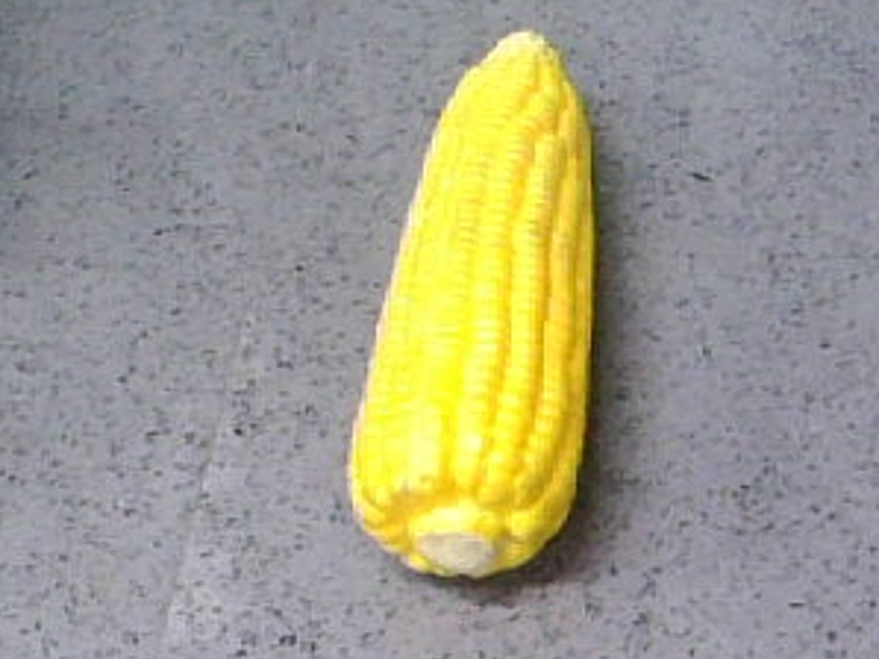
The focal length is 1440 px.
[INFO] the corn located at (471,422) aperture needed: 48 millimeters
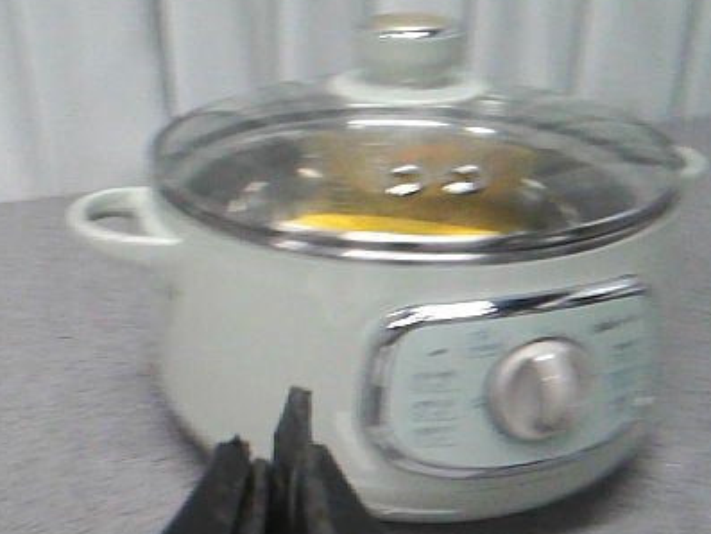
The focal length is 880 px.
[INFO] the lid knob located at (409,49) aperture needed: 45 millimeters
